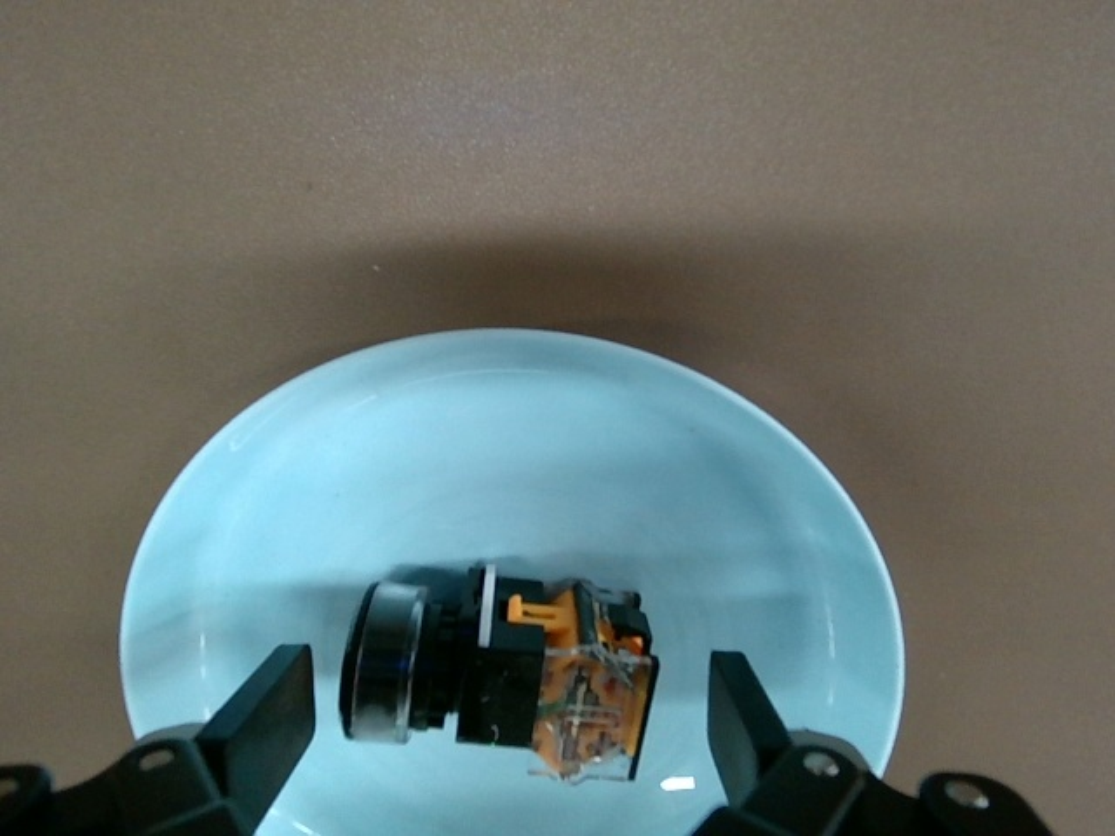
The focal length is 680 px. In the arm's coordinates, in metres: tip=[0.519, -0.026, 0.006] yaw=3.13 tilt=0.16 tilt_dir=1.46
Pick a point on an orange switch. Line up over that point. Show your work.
Orange switch: pixel (507, 678)
Where the gripper would land: (517, 666)
Error right in the image ≈ -0.001 m
Error up in the image ≈ 0.007 m
Image right, in the arm's axes = (cos(yaw), sin(yaw)) = (cos(3.13), sin(3.13)) = (-1.000, 0.012)
Image up, in the arm's axes = (-sin(yaw), cos(yaw)) = (-0.012, -1.000)
Move = error right · image right + error up · image up = -0.001 · (-1.000, 0.012) + 0.007 · (-0.012, -1.000) = (0.001, -0.007) m
Target = tip + move = (0.519, -0.026) + (0.001, -0.007) = (0.520, -0.033) m
Distance to move = √(0.001² + (-0.007)²) = 0.007 m
Lined up before the move (within 0.02 m)? 0.007 < 0.02, so yes
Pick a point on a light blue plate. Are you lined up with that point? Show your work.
Light blue plate: pixel (507, 455)
Where the gripper would land: (517, 666)
Error right in the image ≈ -0.002 m
Error up in the image ≈ 0.050 m
Image right, in the arm's axes = (cos(yaw), sin(yaw)) = (cos(3.13), sin(3.13)) = (-1.000, 0.012)
Image up, in the arm's axes = (-sin(yaw), cos(yaw)) = (-0.012, -1.000)
Move = error right · image right + error up · image up = -0.002 · (-1.000, 0.012) + 0.050 · (-0.012, -1.000) = (0.001, -0.050) m
Target = tip + move = (0.519, -0.026) + (0.001, -0.050) = (0.520, -0.076) m
Distance to move = √(0.001² + (-0.050)²) = 0.050 m
Lined up (within 0.02 m)? 0.050 ≥ 0.02, so no
